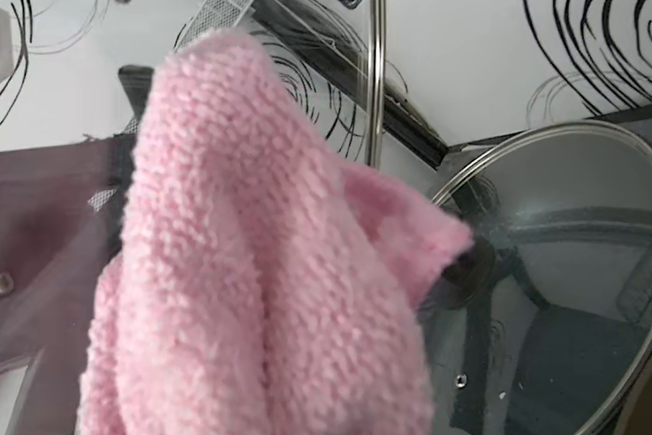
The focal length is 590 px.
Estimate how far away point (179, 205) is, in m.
0.086
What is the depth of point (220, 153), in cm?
9.0
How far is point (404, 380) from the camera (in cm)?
8.4
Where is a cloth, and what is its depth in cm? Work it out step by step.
Position in the image: (243, 281)
Opposite edges: (89, 362), (428, 371)
Size in the image = √((428 − 89)² + (371 − 362)²) = 339 px
Actual size ≈ 5.3 cm
Depth = focal length × actual size / size in the image = 590 × 5.3 / 339 = 9.2 cm
